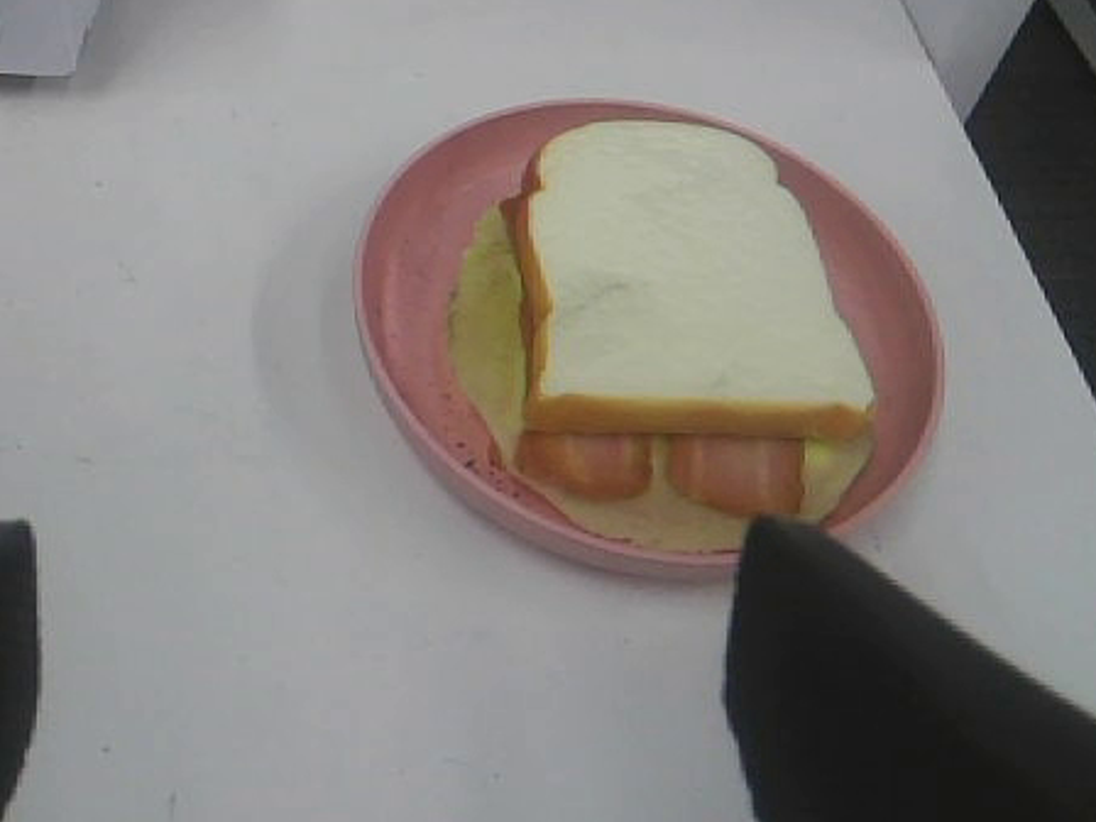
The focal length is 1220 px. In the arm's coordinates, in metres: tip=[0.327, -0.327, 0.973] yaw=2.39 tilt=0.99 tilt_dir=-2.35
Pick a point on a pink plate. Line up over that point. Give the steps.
Pink plate: at (417, 326)
Spot straight below the gripper: below the image
Offset right in the image ≈ 0.028 m
Offset up in the image ≈ 0.203 m
Image right, in the arm's axes = (cos(yaw), sin(yaw)) = (cos(2.39), sin(2.39)) = (-0.731, 0.683)
Image up, in the arm's axes = (-sin(yaw), cos(yaw)) = (-0.683, -0.731)
Move = offset right × image right + offset up × image up = 0.028 × (-0.731, 0.683) + 0.203 × (-0.683, -0.731) = (-0.159, -0.129) m
New position = tip + move = (0.327, -0.327) + (-0.159, -0.129) = (0.168, -0.456) m
Distance to move = √((-0.159)² + (-0.129)²) = 0.205 m
Lined up to begin with (within 0.02 m)? 0.205 ≥ 0.02, so no
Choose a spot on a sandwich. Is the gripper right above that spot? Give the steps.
Sandwich: at (686, 302)
Spot straight below the gripper: below the image
Offset right in the image ≈ 0.112 m
Offset up in the image ≈ 0.186 m
Image right, in the arm's axes = (cos(yaw), sin(yaw)) = (cos(2.39), sin(2.39)) = (-0.731, 0.683)
Image up, in the arm's axes = (-sin(yaw), cos(yaw)) = (-0.683, -0.731)
Move = offset right × image right + offset up × image up = 0.112 × (-0.731, 0.683) + 0.186 × (-0.683, -0.731) = (-0.209, -0.059) m
New position = tip + move = (0.327, -0.327) + (-0.209, -0.059) = (0.118, -0.386) m
Distance to move = √((-0.209)² + (-0.059)²) = 0.217 m
Lined up (within 0.02 m)? 0.217 ≥ 0.02, so no
